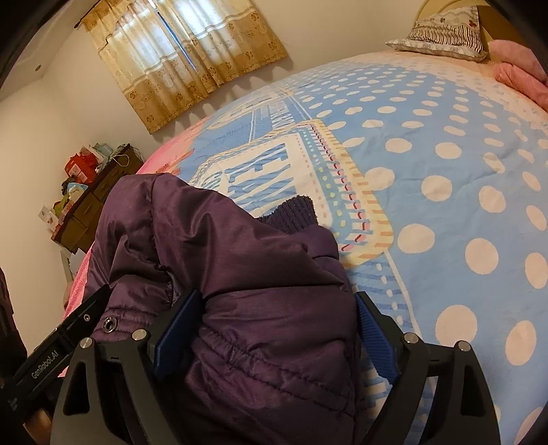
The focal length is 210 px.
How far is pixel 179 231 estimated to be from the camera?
0.110 m

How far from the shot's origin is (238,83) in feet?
4.709

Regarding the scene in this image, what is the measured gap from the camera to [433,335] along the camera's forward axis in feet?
0.274

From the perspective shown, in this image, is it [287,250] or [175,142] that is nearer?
[287,250]

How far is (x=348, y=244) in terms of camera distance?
14.8 cm

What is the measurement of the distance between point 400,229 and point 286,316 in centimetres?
10.6

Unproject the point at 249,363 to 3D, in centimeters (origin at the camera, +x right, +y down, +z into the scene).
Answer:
(-1.0, 5.1, 7.2)

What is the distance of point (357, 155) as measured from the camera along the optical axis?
207 millimetres

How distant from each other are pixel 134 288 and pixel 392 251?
17.3 cm

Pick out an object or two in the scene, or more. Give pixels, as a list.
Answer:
- ribbed cuff [291,213]

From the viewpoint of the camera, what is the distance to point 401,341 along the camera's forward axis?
0.063 metres

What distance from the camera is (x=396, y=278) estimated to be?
0.116 meters

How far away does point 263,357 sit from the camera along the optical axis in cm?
7.3

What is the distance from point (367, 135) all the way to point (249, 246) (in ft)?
0.723

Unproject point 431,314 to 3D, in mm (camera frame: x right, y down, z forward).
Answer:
(90, 46, 91)

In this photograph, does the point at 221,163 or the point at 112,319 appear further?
the point at 221,163

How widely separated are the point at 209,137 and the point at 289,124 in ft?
1.063
